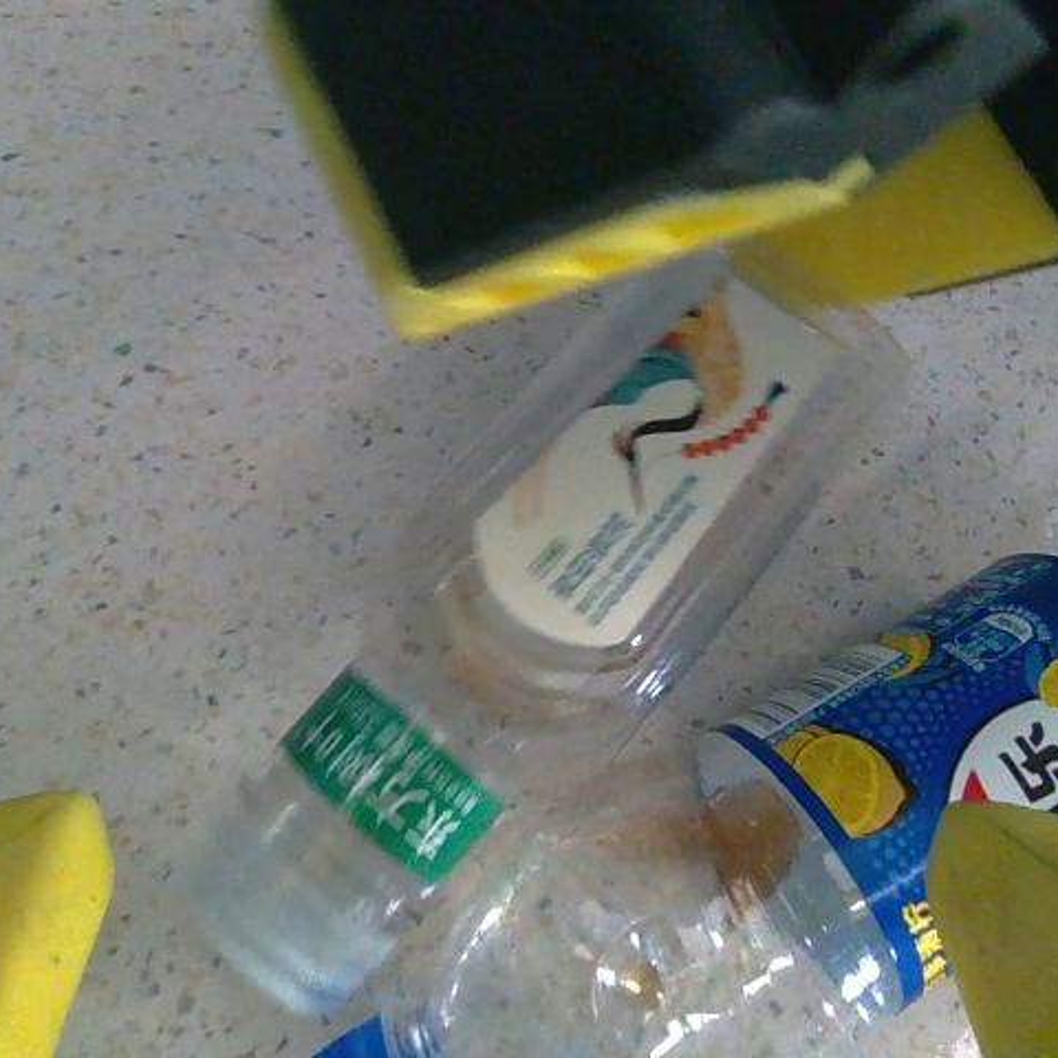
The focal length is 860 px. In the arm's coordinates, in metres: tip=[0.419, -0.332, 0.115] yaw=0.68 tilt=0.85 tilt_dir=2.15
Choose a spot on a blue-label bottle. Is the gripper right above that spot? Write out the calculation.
Blue-label bottle: at (966, 706)
Going straight down, the gripper lands at: (481, 849)
Gap right in the picture ≈ 0.083 m
Gap up in the picture ≈ 0.024 m
Picture right, in the arm's axes = (cos(yaw), sin(yaw)) = (cos(0.68), sin(0.68)) = (0.778, 0.629)
Picture up, in the arm's axes = (-sin(yaw), cos(yaw)) = (-0.629, 0.778)
Move = gap right · picture right + gap up · picture up = 0.083 · (0.778, 0.629) + 0.024 · (-0.629, 0.778) = (0.049, 0.071) m
Goal = tip + move = (0.419, -0.332) + (0.049, 0.071) = (0.468, -0.261) m
Length of the move = √(0.049² + 0.071²) = 0.086 m
Lined up (within 0.02 m)? 0.086 ≥ 0.02, so no
